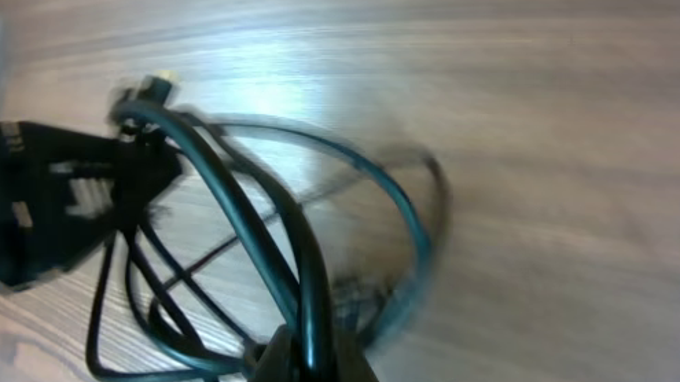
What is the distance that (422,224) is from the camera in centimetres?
33.2

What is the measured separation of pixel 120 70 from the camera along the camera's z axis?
0.462 metres

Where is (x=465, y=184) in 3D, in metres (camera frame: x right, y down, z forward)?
(0.088, -0.004, 0.320)

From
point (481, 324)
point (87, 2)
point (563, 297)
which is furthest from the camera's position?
point (87, 2)

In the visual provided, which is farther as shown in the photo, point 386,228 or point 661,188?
point 386,228

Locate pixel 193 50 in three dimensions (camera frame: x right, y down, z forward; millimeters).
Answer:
(-142, -136, 420)

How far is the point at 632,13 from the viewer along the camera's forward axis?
27.9cm

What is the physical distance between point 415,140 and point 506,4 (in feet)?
0.362

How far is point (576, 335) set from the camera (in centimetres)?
29.3

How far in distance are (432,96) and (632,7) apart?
131 mm

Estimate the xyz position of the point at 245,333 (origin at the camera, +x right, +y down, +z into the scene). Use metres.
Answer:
(-0.082, 0.122, 0.380)

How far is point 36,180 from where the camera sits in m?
0.188

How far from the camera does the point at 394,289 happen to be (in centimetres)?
34.1

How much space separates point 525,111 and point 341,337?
26.4 cm

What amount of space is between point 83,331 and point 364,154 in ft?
1.267

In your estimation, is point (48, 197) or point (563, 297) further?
point (563, 297)

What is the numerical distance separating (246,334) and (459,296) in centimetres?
18.0

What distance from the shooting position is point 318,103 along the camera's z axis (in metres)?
0.366

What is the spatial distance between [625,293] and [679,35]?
0.517 ft

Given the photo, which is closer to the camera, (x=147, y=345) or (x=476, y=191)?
(x=476, y=191)

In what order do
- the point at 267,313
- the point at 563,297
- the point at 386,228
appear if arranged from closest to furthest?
the point at 563,297 → the point at 386,228 → the point at 267,313

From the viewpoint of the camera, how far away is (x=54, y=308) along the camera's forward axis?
50.9cm

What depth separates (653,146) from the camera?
276mm
